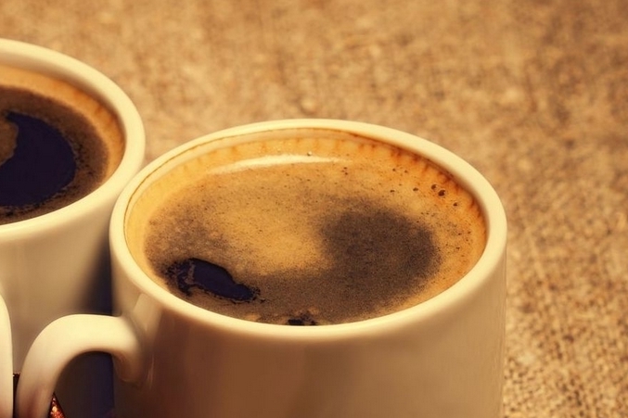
The true length of the cup rim at [334, 328], not its pixel size, is 6.6 cm.
The espresso cup at [295, 391] lies at a distance from the cup rim at [334, 328] of about 1.3 cm.
The photo places the cup rim at [334, 328] at a depth of 40.9 cm.
